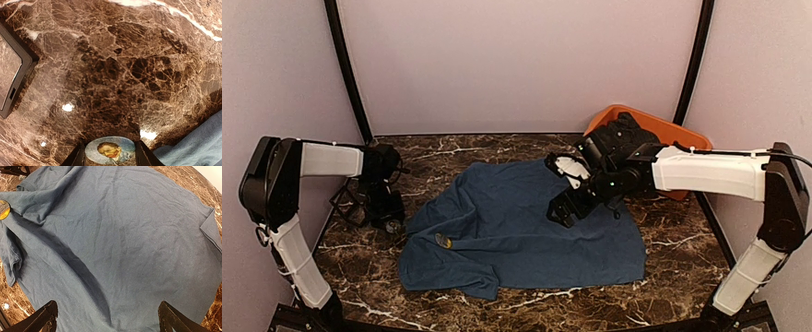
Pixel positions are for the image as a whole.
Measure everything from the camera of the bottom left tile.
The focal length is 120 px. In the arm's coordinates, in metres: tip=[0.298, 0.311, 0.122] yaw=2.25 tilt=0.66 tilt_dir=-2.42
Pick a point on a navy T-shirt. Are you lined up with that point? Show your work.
Navy T-shirt: at (121, 242)
Where the gripper would land, going straight down: (110, 292)
Error right in the picture ≈ 0.021 m
Error up in the picture ≈ 0.088 m
Picture right, in the arm's axes = (cos(yaw), sin(yaw)) = (cos(2.25), sin(2.25)) = (-0.628, 0.778)
Picture up, in the arm's axes = (-sin(yaw), cos(yaw)) = (-0.778, -0.628)
Move = error right × picture right + error up × picture up = 0.021 × (-0.628, 0.778) + 0.088 × (-0.778, -0.628) = (-0.082, -0.039) m
Target = tip + move = (0.298, 0.311) + (-0.082, -0.039) = (0.216, 0.272) m
Distance to move = √((-0.082)² + (-0.039)²) = 0.091 m
Lined up (within 0.02 m)? 0.091 ≥ 0.02, so no
